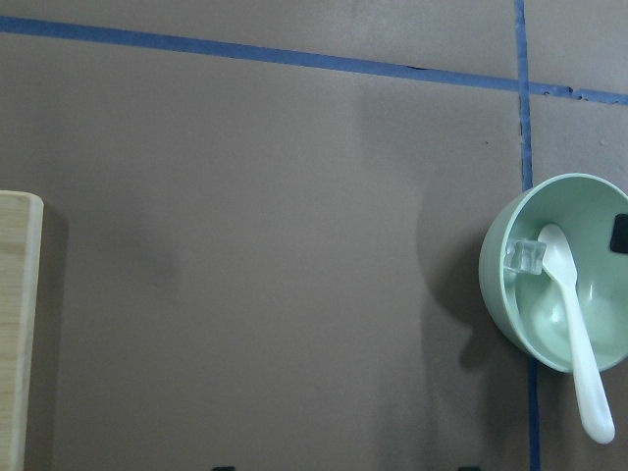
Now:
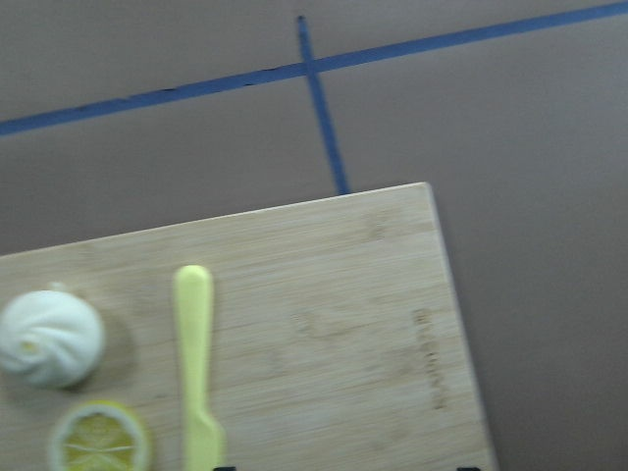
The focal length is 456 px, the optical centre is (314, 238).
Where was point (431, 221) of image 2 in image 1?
[23, 243]
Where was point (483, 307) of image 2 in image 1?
[79, 361]
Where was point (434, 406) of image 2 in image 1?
out of view
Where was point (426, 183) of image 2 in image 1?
[34, 197]
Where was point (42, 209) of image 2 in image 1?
out of view
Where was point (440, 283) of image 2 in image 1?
[10, 321]
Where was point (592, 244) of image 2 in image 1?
[240, 314]
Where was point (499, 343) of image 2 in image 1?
[87, 408]
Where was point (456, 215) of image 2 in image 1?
[79, 243]
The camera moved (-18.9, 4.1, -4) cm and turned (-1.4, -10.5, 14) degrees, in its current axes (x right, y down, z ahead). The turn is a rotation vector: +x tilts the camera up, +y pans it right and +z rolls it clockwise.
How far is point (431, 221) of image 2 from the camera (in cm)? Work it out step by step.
Same point in image 1: (23, 243)
Lens distortion: small
With the camera's turn undone = (23, 243) rotated by (1.4, 10.5, -14) degrees = (136, 286)
Disparity in x = 136 - 431 = -295 px
Pixels from centre = 136 - 314 = -178 px
Depth = (focal length * move right - pixels from centre * move ahead) / disparity = (456 * (-18.9) - (-178) * (-4)) / (-295) = (-8618.4 - 712) / (-295) = -9330.4 / (-295) = 31.6 cm
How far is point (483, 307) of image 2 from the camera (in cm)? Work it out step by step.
Same point in image 1: (79, 361)
Lens distortion: small
With the camera's turn undone = (79, 361) rotated by (1.4, 10.5, -14) degrees = (209, 381)
Disparity in x = 209 - 483 = -274 px
Pixels from centre = 209 - 314 = -105 px
Depth = (focal length * move right - pixels from centre * move ahead) / disparity = (456 * (-18.9) - (-105) * (-4)) / (-274) = (-8618.4 - 420) / (-274) = -9038.4 / (-274) = 33.0 cm
